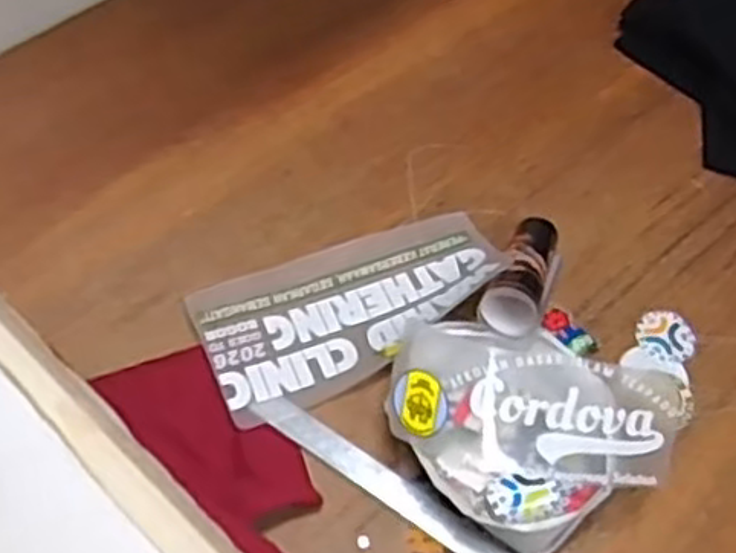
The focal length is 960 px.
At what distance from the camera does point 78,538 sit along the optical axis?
596mm

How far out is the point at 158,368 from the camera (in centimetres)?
84.0

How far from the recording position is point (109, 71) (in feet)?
3.395

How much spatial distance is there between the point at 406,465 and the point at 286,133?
373 mm

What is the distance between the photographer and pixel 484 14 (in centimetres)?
109.3

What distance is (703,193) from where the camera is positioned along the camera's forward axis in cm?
98.6

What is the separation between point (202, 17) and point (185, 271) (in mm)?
324

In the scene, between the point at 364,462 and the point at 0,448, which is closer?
the point at 0,448

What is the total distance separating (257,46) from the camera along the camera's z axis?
104.5cm

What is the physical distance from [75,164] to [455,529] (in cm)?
50.8

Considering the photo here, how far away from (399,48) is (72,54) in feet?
1.162

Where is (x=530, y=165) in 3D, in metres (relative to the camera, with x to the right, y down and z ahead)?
(0.168, -0.114, 0.974)

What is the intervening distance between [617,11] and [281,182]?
47.1 centimetres

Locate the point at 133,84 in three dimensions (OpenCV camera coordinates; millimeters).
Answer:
(-245, -202, 1021)

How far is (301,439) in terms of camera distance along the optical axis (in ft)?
2.674

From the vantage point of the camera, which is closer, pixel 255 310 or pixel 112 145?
pixel 255 310

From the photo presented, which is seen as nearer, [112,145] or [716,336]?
[716,336]

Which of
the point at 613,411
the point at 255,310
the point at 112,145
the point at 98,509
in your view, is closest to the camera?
the point at 98,509

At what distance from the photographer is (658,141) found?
102.8 centimetres

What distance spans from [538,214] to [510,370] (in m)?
0.179

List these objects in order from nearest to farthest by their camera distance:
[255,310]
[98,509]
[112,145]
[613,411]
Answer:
[98,509] < [613,411] < [255,310] < [112,145]

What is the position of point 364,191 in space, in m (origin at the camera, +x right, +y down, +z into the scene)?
(-0.003, -0.084, 0.953)

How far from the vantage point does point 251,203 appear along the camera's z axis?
3.112 ft
